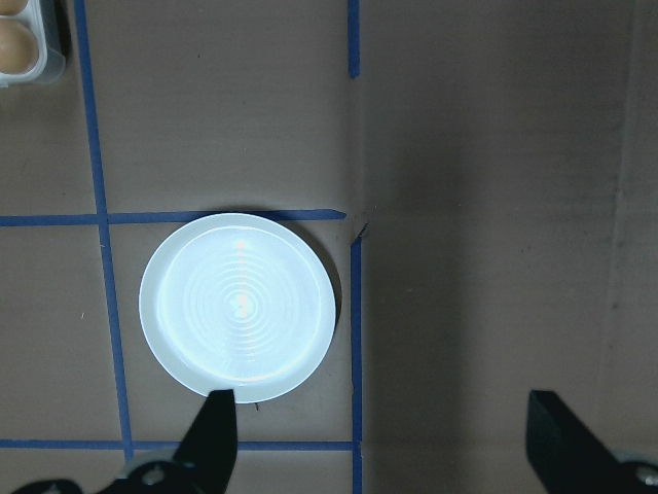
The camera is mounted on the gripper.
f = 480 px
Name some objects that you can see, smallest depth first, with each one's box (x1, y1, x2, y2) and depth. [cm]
brown egg: [0, 19, 39, 74]; 37.3 cm
clear plastic egg carton: [0, 0, 66, 87]; 38.5 cm
white round plate: [139, 213, 335, 403]; 44.8 cm

